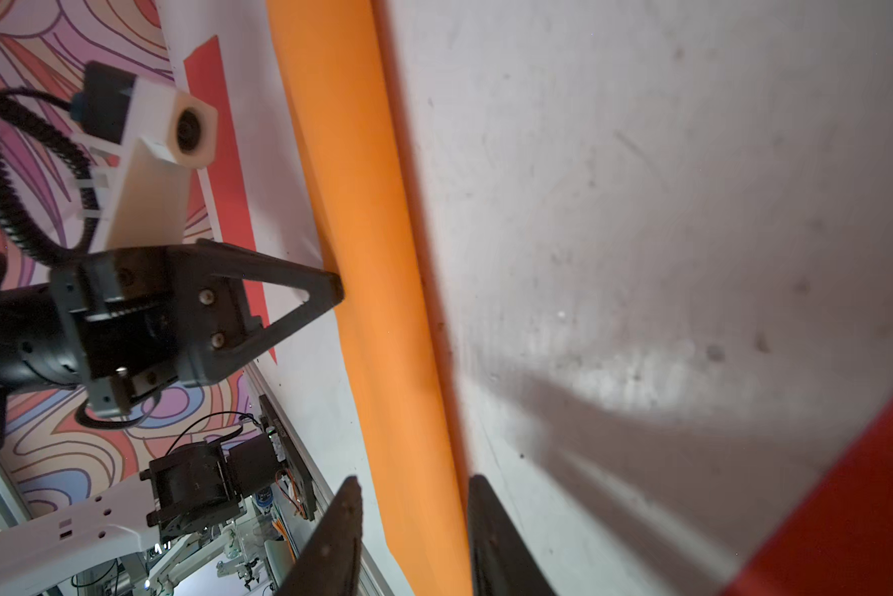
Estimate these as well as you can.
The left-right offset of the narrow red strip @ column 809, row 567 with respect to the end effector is 6.5 cm right.
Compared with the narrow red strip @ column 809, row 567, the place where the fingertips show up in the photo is higher.
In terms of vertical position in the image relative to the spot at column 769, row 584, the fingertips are further up.
